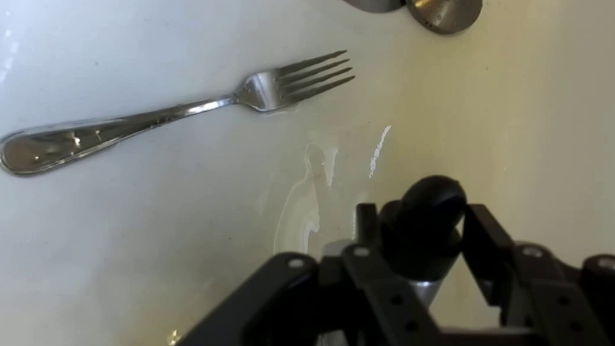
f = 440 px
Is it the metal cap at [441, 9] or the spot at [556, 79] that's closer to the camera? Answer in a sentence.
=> Of the metal cap at [441, 9] and the spot at [556, 79], the lower depth value goes to the metal cap at [441, 9].
